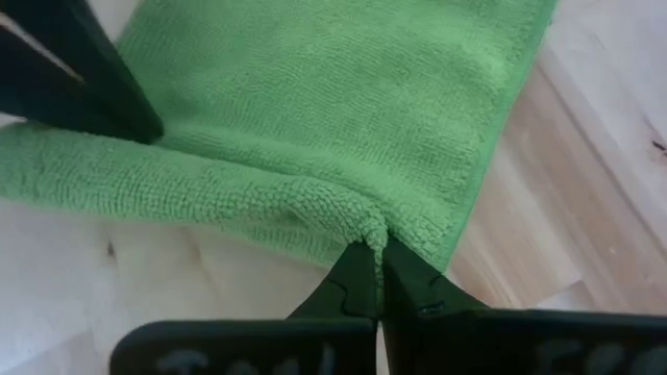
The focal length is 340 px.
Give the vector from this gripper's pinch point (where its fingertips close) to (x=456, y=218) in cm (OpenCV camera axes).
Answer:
(3.5, -0.8, 1.6)

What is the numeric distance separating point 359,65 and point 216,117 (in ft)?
0.199

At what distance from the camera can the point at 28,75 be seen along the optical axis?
97 millimetres

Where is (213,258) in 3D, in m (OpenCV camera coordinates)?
(-0.051, 0.029, 0.142)

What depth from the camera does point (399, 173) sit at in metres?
0.126

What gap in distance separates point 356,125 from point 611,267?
0.117 metres

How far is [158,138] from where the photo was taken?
12.9 centimetres

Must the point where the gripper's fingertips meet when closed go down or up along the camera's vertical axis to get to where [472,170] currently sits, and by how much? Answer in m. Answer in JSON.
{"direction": "up", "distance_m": 0.026}

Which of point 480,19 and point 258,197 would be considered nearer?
point 258,197

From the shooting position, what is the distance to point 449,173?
0.128 metres

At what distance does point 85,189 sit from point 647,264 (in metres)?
0.213

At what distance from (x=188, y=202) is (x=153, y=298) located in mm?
57

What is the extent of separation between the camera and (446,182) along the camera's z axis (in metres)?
0.127

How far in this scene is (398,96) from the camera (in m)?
0.135

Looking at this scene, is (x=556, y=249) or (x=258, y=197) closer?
(x=258, y=197)

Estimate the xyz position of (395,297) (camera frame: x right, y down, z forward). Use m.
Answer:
(0.013, 0.024, 0.073)

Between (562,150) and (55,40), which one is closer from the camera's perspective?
(55,40)

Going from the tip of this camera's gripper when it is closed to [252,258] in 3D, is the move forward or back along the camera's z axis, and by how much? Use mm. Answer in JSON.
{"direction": "forward", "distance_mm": 32}

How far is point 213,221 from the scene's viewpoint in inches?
4.44

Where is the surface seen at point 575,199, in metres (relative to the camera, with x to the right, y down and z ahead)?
(0.100, 0.004, 0.140)

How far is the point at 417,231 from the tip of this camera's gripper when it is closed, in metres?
0.019

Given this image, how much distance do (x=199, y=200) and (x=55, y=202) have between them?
52mm

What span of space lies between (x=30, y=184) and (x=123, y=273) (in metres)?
0.048

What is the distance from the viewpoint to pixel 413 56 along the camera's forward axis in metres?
0.137

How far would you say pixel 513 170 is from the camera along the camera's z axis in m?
0.142
